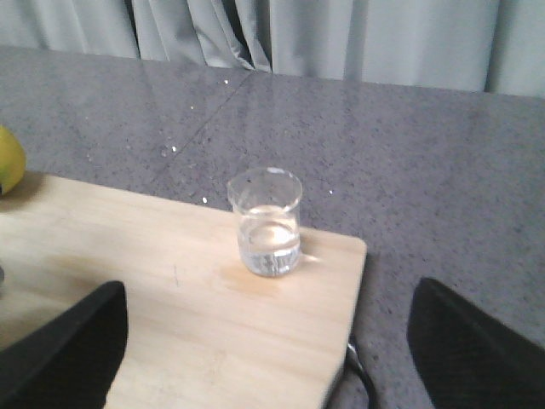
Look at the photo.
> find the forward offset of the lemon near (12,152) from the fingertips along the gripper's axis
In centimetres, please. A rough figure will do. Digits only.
25
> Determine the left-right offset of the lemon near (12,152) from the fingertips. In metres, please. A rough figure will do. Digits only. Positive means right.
-0.22
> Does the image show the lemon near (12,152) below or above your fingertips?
above
